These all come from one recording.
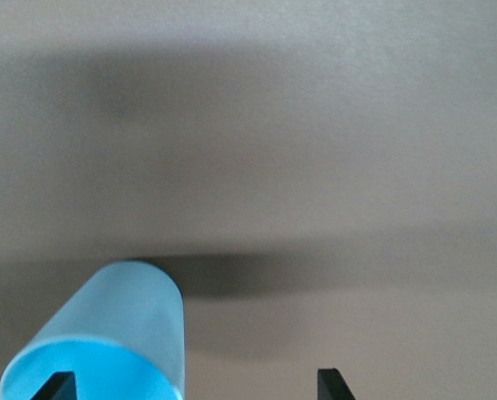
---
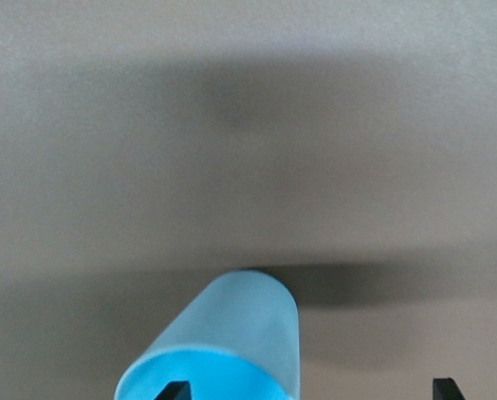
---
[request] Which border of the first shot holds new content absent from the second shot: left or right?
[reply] right
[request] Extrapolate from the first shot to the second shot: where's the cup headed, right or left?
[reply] right
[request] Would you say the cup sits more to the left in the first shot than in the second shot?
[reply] yes
